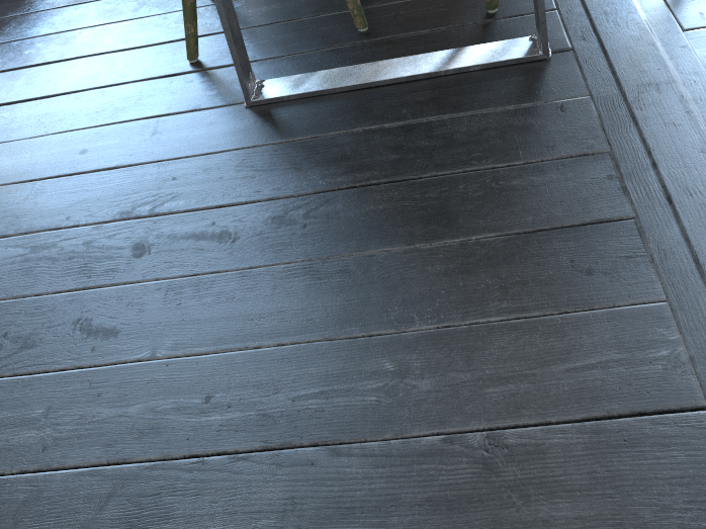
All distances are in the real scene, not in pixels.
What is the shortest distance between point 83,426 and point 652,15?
1300mm

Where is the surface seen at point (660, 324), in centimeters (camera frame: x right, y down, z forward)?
(39, 7, 118)

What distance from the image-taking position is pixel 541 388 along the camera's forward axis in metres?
1.14

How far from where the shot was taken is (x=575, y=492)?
40.6 inches

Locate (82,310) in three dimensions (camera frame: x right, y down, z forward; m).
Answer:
(-0.43, 0.07, 1.42)

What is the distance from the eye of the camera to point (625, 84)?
158 cm

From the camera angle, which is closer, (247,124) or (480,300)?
(480,300)

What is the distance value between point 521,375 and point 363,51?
950 millimetres

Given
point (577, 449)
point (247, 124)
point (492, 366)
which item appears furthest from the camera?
point (247, 124)

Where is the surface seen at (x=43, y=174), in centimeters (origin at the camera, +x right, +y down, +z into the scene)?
(-62, -18, 176)

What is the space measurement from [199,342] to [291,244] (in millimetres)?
229

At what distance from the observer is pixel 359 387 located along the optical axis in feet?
3.93

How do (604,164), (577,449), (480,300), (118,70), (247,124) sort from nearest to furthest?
(577,449)
(480,300)
(604,164)
(247,124)
(118,70)

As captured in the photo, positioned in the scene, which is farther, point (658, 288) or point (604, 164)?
point (604, 164)

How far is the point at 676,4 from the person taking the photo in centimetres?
177

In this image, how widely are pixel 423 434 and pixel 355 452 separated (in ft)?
0.28

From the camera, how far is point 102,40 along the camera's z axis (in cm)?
219

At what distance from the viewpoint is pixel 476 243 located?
1.36m

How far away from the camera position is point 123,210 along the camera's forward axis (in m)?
1.61

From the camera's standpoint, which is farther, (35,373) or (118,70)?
(118,70)

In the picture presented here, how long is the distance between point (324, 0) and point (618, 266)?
1.15m

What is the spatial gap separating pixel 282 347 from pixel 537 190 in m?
0.48

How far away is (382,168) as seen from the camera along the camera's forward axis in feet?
5.07
